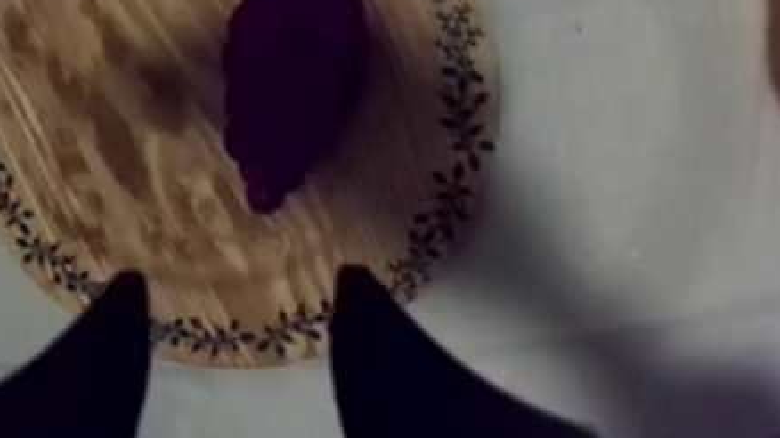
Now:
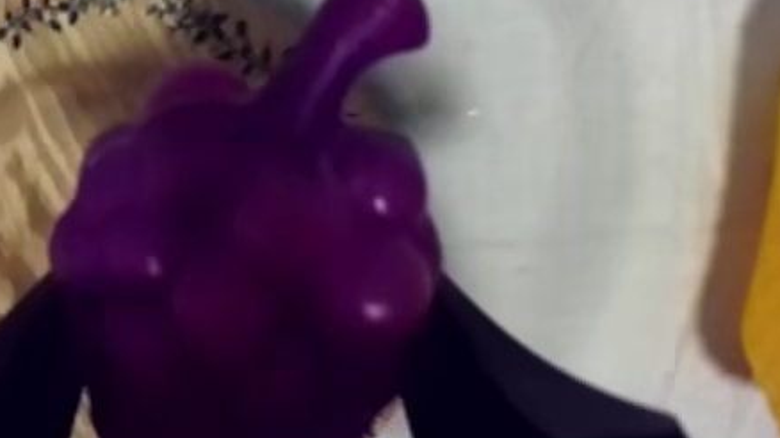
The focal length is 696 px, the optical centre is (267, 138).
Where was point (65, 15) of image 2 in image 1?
out of view
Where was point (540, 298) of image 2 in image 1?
[607, 53]
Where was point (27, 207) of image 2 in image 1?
[102, 39]
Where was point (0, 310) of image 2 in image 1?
[84, 152]
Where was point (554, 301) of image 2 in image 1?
[622, 56]
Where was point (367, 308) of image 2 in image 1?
moved
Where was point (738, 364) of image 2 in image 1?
out of view
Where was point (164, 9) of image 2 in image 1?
out of view
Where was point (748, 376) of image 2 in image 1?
out of view
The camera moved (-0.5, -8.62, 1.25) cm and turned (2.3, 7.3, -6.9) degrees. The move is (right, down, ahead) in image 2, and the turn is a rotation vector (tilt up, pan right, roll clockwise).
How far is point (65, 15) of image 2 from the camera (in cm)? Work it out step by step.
In image 1: out of view, so can't triangulate
Depth by eye: about 30.7 cm
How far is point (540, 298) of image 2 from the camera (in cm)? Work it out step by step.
In image 1: (607, 53)
Lens distortion: too large to triangulate
Depth by eye: about 30.4 cm
